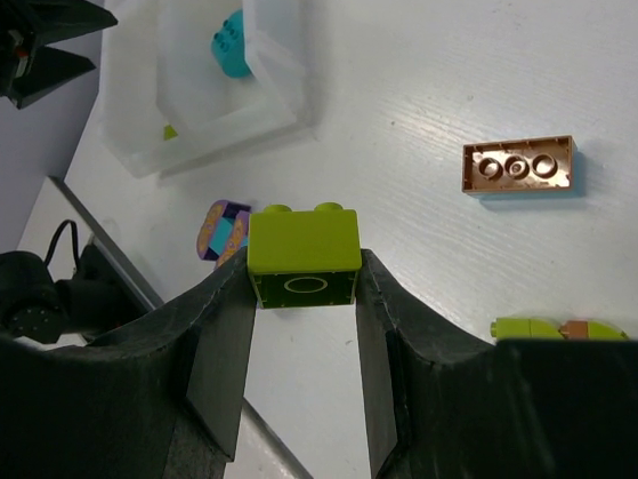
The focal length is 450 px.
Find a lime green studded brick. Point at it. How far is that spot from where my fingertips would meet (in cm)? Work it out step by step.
Where the fingertips would meet: at (306, 257), depth ≈ 14.9 cm
Lime green studded brick: at (304, 241), depth ≈ 12.8 cm
Ahead = object depth - fingertip depth = 12.8 - 14.9 = -2.1 cm
Right of the fingertips ≈ 0.0 cm
Down from the fingertips ≈ -0.7 cm
Distance = √(ahead² + right² + down²) = √((-2.1)² + 0.0² + (-0.7)²) = 2.2 cm
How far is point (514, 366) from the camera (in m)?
0.03
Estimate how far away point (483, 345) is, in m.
0.07
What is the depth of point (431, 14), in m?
0.36
